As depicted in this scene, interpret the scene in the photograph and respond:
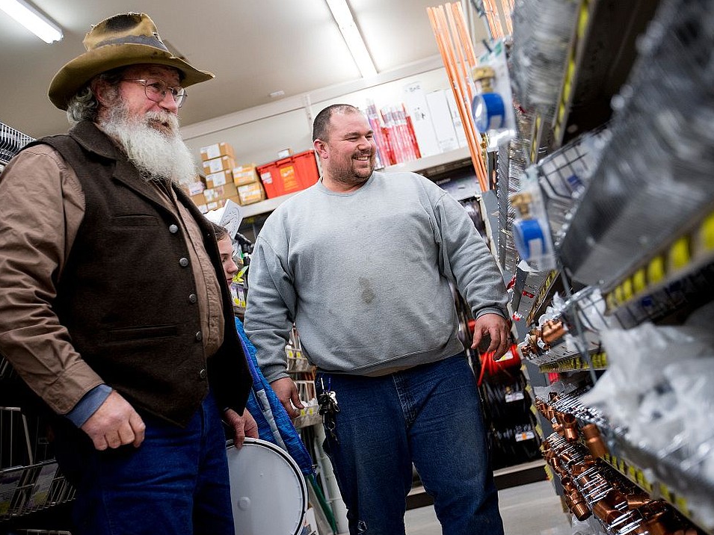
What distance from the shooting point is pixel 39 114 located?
18.9 feet

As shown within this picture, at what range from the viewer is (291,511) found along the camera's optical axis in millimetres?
2144

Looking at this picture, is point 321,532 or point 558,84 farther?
point 321,532

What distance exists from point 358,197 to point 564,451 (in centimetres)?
121

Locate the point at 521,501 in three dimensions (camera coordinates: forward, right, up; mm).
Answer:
(4389, 1062, -1508)

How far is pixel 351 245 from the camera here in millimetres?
2378

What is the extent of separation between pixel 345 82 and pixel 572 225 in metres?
5.54

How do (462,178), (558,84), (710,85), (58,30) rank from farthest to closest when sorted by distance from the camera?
1. (462,178)
2. (58,30)
3. (558,84)
4. (710,85)

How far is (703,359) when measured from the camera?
78 centimetres

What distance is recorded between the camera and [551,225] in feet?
4.06

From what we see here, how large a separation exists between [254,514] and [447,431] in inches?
26.0

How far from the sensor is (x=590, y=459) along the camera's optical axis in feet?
7.40

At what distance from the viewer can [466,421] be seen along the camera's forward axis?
221 cm

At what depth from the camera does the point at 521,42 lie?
3.66 feet

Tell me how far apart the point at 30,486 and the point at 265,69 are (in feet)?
14.1

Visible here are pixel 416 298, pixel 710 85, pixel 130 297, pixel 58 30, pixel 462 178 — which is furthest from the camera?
pixel 462 178

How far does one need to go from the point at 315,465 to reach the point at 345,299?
245 cm

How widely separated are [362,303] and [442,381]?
37cm

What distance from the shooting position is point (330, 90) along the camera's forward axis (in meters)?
6.29

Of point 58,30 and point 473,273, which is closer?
point 473,273

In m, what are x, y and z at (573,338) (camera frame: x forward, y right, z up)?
(1.27, 0.41, -0.13)

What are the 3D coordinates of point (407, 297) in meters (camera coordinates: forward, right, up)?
(2.28, 0.17, -0.10)

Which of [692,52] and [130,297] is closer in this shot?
[692,52]
